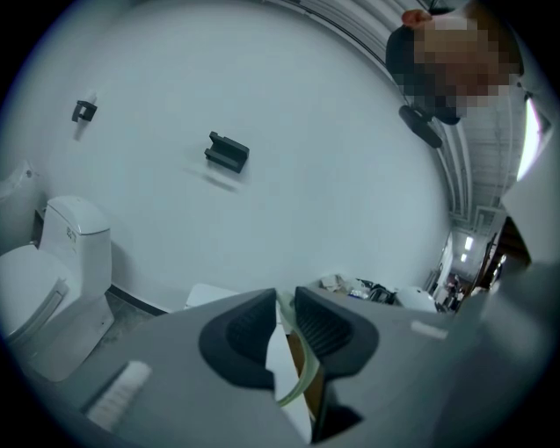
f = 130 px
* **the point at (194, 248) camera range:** 59.4 cm
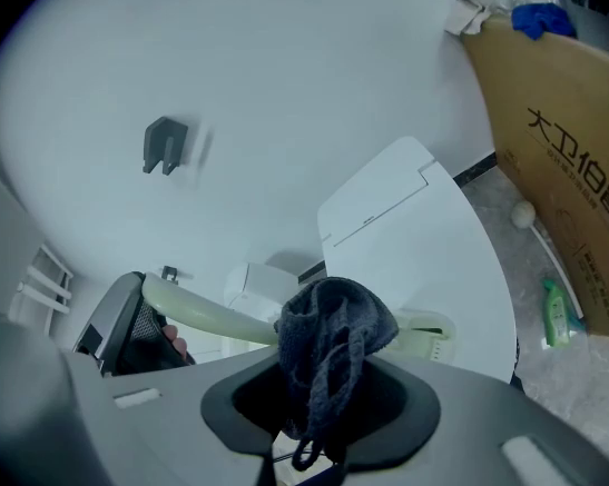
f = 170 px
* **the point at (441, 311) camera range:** 22.4 cm
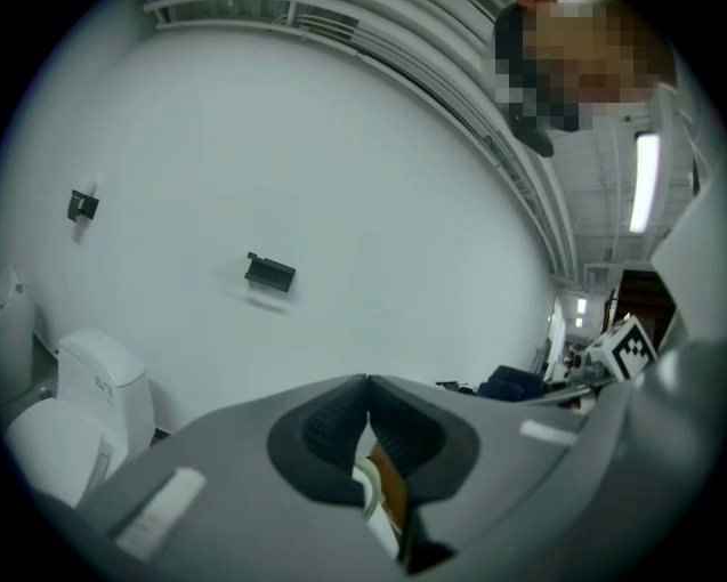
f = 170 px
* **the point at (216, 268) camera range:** 55.3 cm
